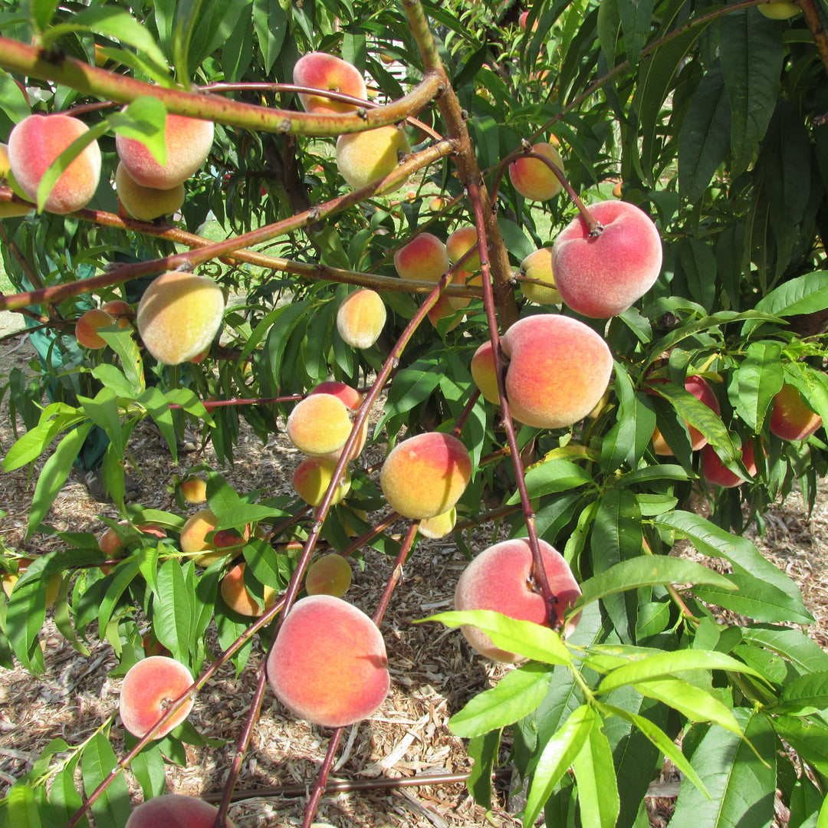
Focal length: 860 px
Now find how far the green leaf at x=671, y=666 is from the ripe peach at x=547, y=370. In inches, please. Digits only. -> 8.0
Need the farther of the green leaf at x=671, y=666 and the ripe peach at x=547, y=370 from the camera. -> ripe peach
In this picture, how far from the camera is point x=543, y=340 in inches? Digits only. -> 22.0
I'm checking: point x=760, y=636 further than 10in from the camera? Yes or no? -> Yes.
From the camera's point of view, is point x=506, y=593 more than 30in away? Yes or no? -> No.
